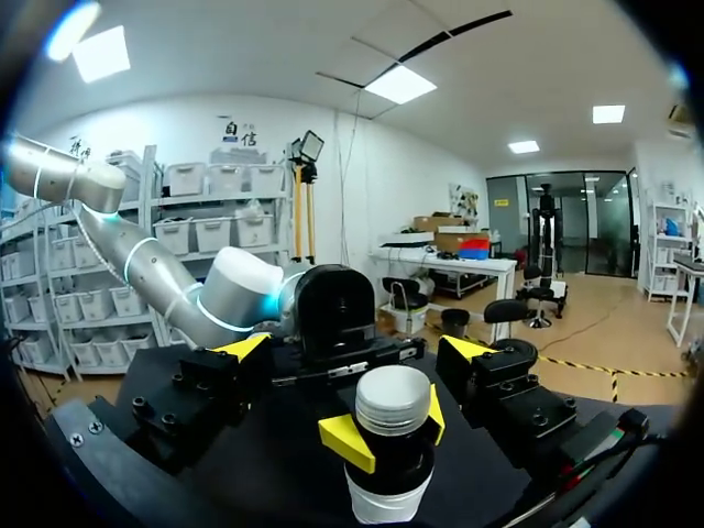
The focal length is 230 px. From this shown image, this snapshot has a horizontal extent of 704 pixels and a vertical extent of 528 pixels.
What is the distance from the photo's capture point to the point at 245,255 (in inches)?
12.13

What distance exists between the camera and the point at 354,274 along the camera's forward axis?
192 millimetres

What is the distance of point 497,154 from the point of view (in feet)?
11.53

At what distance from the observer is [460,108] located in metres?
2.19

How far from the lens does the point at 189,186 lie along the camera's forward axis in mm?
1266

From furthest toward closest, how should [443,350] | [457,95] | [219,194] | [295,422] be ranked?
[457,95] > [219,194] > [295,422] > [443,350]

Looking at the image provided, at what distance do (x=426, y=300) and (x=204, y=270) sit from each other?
182.2cm

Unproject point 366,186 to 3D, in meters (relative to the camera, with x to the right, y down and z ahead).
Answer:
(0.105, -0.904, 2.671)

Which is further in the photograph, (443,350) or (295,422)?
(295,422)

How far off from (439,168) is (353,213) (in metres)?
1.93

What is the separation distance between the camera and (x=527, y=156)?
3291 mm

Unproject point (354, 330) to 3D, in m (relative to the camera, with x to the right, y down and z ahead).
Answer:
(-0.003, 0.060, 0.198)

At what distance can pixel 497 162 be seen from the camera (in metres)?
3.94

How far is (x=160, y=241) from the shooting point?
113.1cm

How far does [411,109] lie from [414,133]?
731 mm

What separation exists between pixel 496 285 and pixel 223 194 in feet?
12.41

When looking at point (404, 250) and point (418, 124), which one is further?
point (418, 124)
